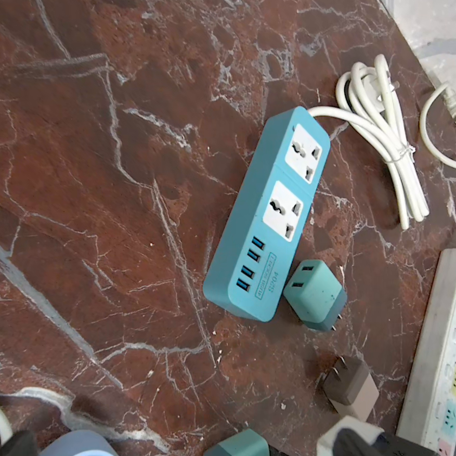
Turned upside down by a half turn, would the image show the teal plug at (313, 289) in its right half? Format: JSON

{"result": "no"}

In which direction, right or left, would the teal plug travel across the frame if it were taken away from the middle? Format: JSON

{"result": "right"}

